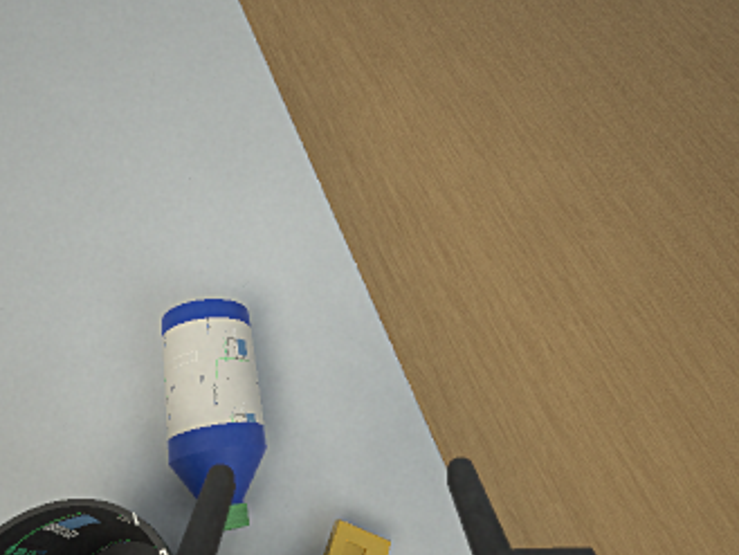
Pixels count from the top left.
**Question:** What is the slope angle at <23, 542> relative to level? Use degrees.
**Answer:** 85

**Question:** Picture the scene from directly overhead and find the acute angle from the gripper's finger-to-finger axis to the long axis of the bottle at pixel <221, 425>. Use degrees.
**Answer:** 80

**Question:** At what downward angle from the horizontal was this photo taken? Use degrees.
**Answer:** 58

